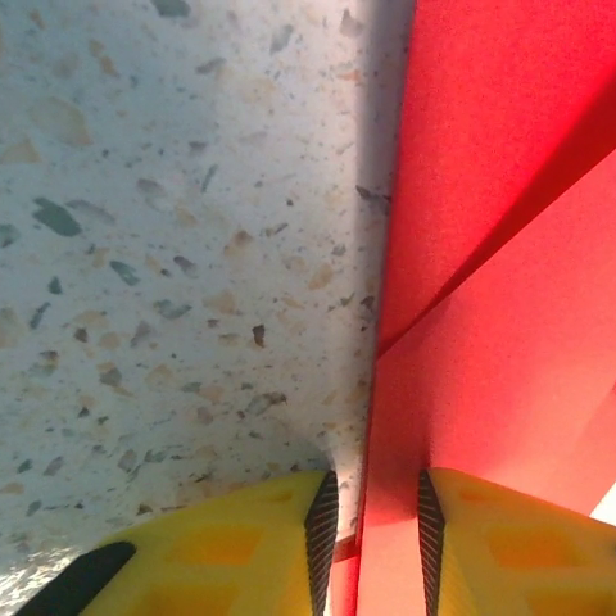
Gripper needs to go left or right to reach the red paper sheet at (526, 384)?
right
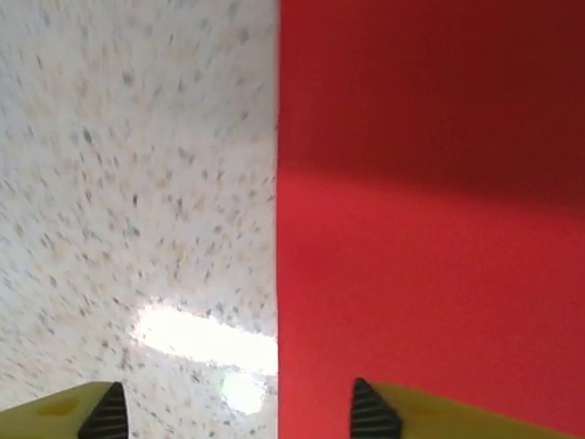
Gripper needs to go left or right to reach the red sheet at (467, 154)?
right
